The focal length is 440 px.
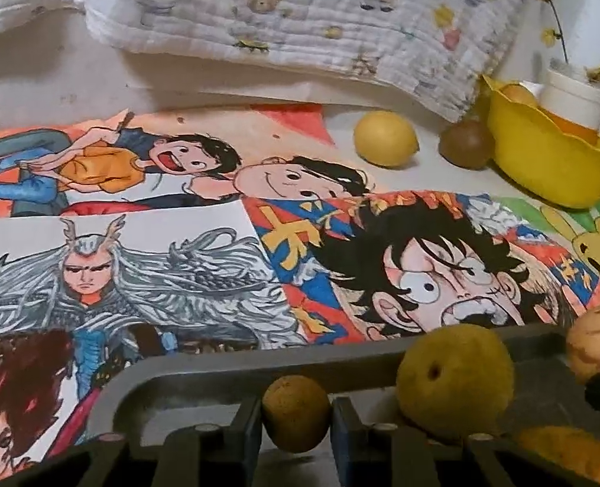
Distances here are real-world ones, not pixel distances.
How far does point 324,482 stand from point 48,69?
15.60 inches

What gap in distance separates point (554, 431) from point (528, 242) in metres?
0.241

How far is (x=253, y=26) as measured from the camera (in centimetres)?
35.9

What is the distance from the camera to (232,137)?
0.412 metres

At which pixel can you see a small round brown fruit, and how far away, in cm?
(295, 412), 13.8 cm

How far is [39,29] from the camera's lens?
1.003ft

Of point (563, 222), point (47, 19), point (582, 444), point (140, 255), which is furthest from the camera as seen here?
point (563, 222)

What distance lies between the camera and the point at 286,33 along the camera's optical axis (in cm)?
37.8

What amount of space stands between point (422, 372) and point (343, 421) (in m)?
0.069

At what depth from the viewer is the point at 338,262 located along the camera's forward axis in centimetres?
28.9

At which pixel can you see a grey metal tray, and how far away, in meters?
(197,366), 0.185 meters

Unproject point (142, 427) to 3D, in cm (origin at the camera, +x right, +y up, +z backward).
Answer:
(-6.7, -7.6, -16.5)

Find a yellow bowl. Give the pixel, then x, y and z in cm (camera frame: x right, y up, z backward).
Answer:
[552, 166], at (27.4, 9.3, -41.9)

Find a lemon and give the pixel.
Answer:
(385, 137)

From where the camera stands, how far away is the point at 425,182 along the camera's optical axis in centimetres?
42.8

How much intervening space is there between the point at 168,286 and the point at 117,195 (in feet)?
0.361

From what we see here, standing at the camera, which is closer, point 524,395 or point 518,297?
point 524,395

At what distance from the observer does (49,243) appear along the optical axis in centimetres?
24.1

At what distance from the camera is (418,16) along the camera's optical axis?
40.4 cm

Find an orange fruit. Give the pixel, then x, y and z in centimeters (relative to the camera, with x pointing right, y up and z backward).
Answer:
(581, 455), at (11.5, -8.1, -13.3)

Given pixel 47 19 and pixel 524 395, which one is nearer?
pixel 524 395

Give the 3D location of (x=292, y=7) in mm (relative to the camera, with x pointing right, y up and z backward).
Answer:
(-6, 218, -361)

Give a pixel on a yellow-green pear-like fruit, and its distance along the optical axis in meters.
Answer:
(454,379), 0.163 meters
